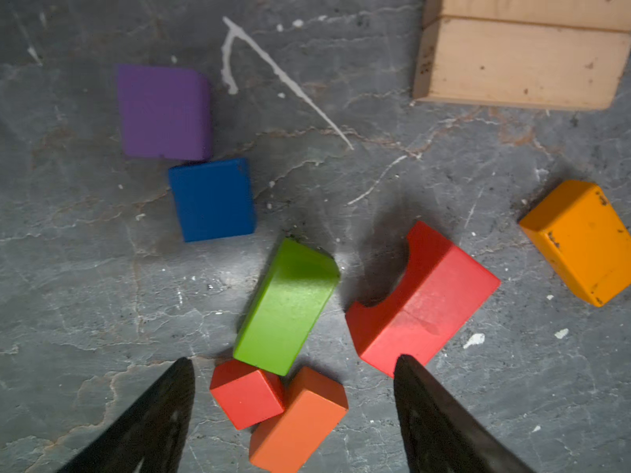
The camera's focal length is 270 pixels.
Prompt: Would a coin placed midway between the green block at (301,278) and the purple cube at (165,95) be on the right of the purple cube at (165,95) in the photo?
Response: Yes.

Prompt: Is the gripper's horizontal pixel coordinate smaller or larger than the purple cube at (165,95)'s, when x is measured from the left edge of the camera image?
Response: Larger.

Prompt: Turn the image upside down: which of the purple cube at (165,95) or the blue cube at (210,186) would now appear higher?
Response: The blue cube.

